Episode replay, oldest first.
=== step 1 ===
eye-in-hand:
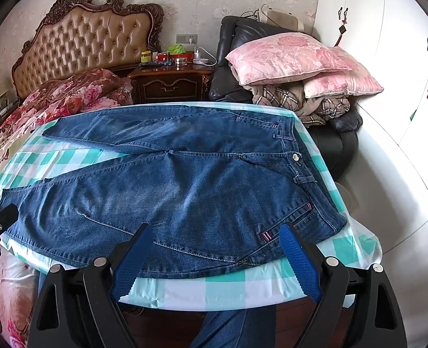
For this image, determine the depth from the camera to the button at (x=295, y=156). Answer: 0.370 m
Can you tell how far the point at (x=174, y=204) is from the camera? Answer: 0.291 m
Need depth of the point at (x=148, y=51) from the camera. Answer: 1.093 m
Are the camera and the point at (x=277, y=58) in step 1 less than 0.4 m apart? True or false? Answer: false
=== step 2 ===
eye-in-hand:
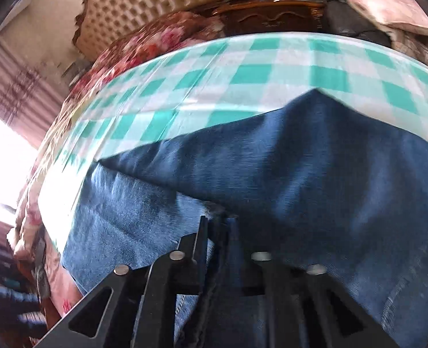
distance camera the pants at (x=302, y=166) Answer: 0.122 m
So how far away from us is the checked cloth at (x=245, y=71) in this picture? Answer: 0.235 m
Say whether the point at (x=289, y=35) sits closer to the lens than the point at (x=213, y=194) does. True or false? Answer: false
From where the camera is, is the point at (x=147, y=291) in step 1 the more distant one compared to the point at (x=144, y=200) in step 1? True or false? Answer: false
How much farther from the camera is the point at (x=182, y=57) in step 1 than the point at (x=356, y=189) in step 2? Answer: 0.972 m
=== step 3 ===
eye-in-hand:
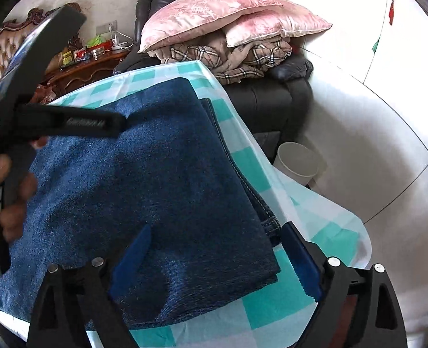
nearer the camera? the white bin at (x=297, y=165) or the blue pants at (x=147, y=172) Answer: the blue pants
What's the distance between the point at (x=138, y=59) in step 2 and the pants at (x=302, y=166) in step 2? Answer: 0.874 m
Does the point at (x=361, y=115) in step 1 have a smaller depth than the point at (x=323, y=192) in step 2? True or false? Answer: false
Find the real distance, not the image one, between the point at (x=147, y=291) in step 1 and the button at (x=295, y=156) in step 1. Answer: 0.386 m
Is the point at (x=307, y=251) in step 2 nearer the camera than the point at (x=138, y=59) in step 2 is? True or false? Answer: true
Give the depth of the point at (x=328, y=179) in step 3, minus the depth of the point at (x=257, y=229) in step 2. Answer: 0.656 m
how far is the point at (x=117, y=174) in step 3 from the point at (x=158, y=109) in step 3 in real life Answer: 0.074 m
